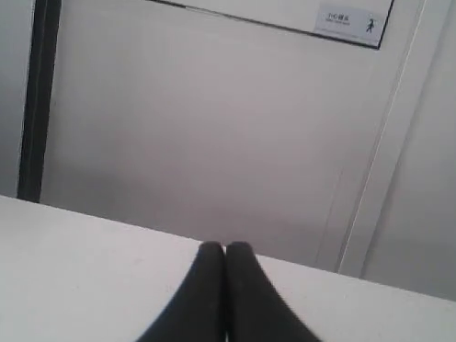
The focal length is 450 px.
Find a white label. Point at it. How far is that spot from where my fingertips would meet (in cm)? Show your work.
Where the fingertips would meet: at (223, 274), depth ≈ 12.0 cm
White label: at (360, 27), depth ≈ 100.9 cm
Ahead = object depth - fingertip depth = 100.9 - 12.0 = 88.9 cm
Right of the fingertips ≈ 31.6 cm
Down from the fingertips ≈ -31.4 cm
Straight-line distance = √(ahead² + right² + down²) = √(88.9² + 31.6² + (-31.4)²) = 99.4 cm
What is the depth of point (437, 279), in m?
1.176
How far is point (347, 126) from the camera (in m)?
1.078
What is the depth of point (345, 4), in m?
1.000
